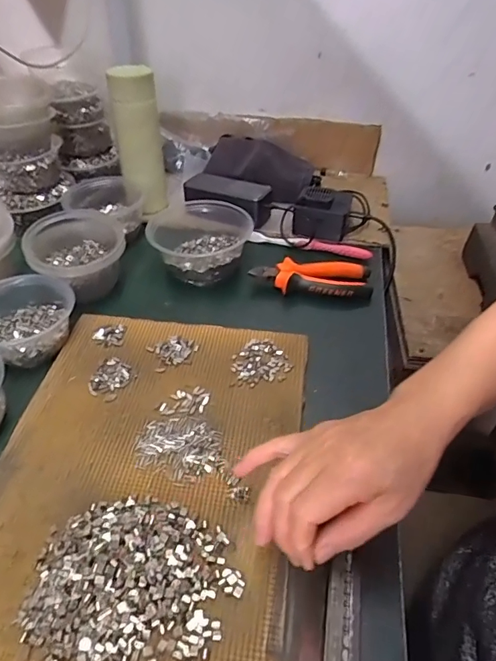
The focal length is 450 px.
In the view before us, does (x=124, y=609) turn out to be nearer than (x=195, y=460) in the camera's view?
Yes

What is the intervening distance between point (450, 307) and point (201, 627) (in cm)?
46.8

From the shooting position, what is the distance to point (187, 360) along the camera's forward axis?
482 mm

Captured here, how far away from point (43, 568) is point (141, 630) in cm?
9.0

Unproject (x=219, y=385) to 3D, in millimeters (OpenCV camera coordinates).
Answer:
(-29, 56, 456)

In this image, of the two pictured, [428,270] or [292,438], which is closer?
[292,438]

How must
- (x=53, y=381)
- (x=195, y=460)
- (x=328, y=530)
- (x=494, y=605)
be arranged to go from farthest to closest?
1. (x=53, y=381)
2. (x=195, y=460)
3. (x=494, y=605)
4. (x=328, y=530)

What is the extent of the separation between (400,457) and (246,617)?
152mm

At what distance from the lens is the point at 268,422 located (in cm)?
42.4

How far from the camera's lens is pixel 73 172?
0.71 meters

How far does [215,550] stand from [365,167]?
28.23 inches

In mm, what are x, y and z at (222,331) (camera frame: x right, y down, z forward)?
(-29, 2, 511)

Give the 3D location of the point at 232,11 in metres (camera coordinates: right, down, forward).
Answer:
(-0.031, -0.639, 0.909)

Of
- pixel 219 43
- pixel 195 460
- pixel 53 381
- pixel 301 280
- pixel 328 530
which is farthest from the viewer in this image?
pixel 219 43

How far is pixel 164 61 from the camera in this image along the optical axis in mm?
1187

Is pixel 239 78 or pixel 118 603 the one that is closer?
pixel 118 603

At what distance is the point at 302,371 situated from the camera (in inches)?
18.46

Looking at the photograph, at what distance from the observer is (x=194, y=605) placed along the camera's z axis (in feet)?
1.01

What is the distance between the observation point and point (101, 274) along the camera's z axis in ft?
1.79

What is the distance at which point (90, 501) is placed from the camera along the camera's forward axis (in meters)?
0.37

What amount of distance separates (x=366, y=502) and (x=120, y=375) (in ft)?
0.93

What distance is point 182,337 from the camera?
19.90 inches

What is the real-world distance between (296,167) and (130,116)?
0.866ft
